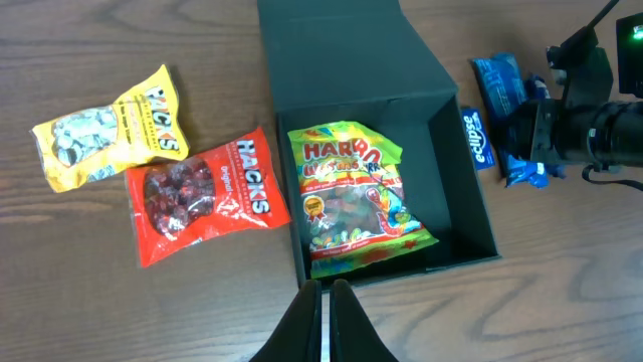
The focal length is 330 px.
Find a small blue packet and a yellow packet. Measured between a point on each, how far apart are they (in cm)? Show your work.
Small blue packet: at (485, 152), depth ≈ 40.4 cm
Yellow packet: at (101, 140), depth ≈ 34.1 cm
Gap across the image ≈ 43.5 cm
Depth gap = 40.4 − 34.1 = 6.3 cm
Distance = √(gap across the image² + depth gap²) = √(43.5² + 6.3²) = 44.0 cm
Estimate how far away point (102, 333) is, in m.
0.337
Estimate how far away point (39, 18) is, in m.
0.404
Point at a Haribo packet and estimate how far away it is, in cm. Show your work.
Position in the image: (365, 230)
Edges: (345, 120), (375, 261)
Span in pixels = √((375 − 345)² + (261 − 120)²) = 144 px
Actual span ≈ 16.1 cm
Distance = focal length × actual span ÷ span in pixels = 330 × 16.1 ÷ 144 = 36.9 cm
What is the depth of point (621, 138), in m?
0.266
